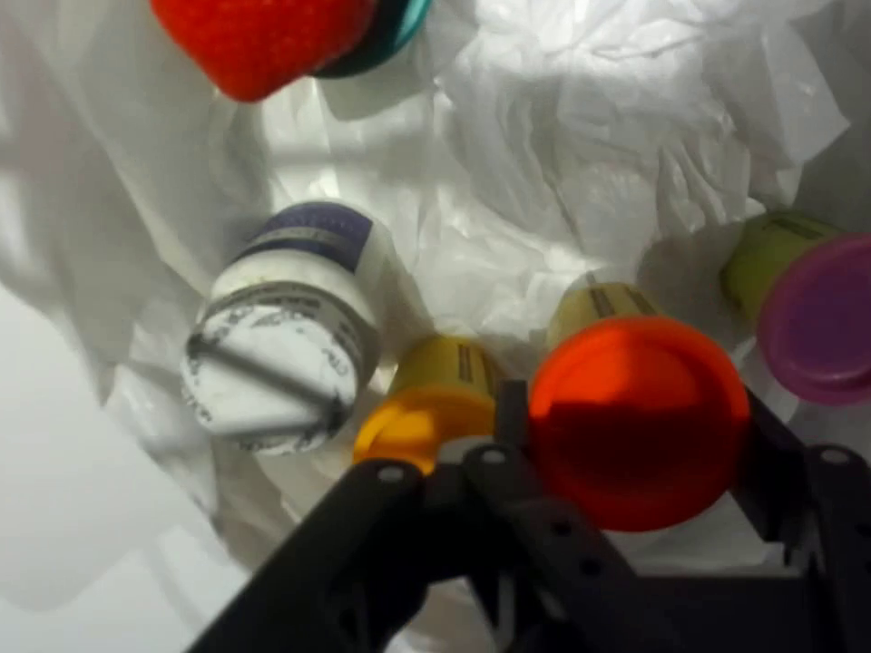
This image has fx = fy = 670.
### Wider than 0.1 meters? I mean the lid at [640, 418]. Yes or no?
no

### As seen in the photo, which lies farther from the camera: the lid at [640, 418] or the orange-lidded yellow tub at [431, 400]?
the orange-lidded yellow tub

